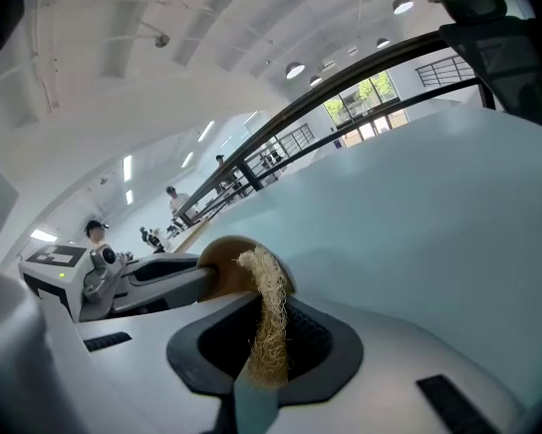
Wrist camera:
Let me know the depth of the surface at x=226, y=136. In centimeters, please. around 549.5 cm
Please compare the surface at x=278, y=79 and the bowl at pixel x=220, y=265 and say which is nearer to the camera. the bowl at pixel x=220, y=265
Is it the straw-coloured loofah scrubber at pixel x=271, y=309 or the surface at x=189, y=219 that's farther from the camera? the surface at x=189, y=219
